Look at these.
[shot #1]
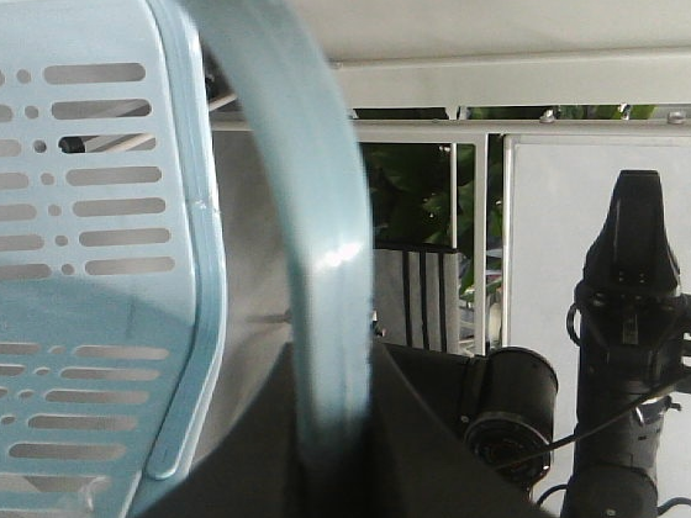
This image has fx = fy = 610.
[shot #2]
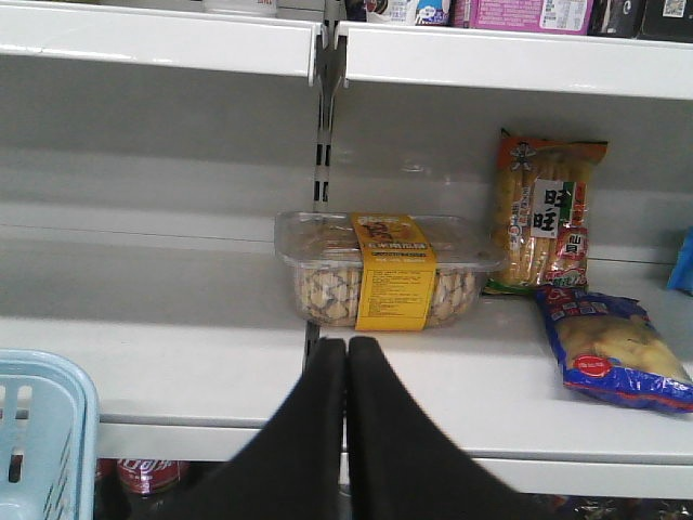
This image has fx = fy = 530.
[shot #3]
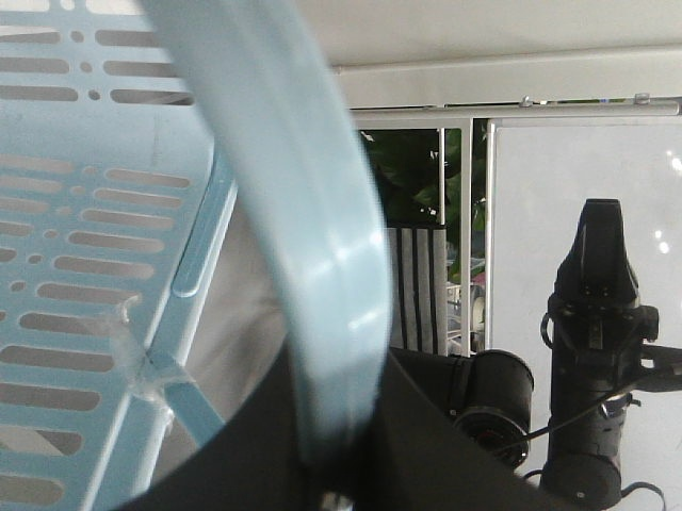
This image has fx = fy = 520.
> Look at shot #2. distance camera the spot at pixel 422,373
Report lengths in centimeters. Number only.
50.0
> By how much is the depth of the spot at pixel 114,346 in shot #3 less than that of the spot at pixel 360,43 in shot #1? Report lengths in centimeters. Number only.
114.8
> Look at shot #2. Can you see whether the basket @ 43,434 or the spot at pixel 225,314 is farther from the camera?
spot at pixel 225,314
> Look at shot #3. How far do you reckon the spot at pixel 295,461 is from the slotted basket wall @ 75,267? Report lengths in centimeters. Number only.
22.8
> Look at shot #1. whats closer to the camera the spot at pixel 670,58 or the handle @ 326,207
handle @ 326,207
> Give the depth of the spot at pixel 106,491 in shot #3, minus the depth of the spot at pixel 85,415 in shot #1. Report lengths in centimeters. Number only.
-10.4
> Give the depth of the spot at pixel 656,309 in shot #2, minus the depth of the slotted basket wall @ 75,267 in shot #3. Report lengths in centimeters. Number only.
39.5
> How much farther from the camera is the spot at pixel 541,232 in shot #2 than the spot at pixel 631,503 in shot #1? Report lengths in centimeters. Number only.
21.0
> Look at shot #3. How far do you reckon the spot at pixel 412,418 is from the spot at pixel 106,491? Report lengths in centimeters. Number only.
15.1
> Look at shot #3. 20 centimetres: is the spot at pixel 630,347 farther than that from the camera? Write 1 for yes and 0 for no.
1
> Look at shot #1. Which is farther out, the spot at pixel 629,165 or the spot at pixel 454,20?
spot at pixel 454,20
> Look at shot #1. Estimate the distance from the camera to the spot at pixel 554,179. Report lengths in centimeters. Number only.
108.7
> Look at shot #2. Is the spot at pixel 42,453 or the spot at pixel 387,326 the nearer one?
spot at pixel 42,453
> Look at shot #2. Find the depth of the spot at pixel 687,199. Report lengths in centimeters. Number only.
72.7
